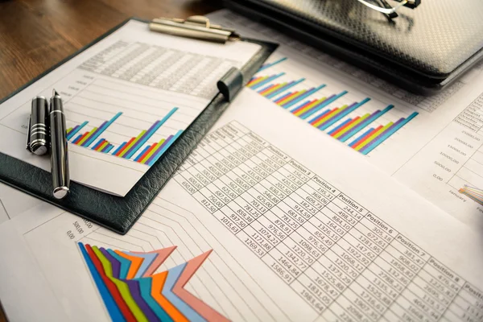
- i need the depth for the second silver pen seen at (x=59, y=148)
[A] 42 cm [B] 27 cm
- A
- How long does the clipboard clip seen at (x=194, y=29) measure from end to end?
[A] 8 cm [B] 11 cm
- B
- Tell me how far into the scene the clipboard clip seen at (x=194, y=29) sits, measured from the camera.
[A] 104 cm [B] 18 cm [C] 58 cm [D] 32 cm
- C
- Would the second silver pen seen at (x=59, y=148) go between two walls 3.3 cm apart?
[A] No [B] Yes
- B
